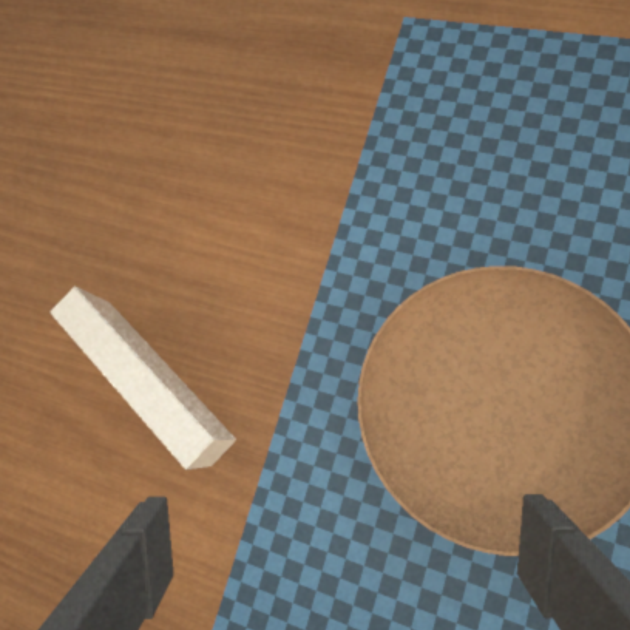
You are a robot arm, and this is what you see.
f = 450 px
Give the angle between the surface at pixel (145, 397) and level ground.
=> 0 degrees
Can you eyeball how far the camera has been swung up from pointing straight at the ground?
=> 19 degrees
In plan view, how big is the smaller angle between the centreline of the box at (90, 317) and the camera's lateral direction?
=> 44 degrees
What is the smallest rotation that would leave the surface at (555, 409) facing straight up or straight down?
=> 0 degrees
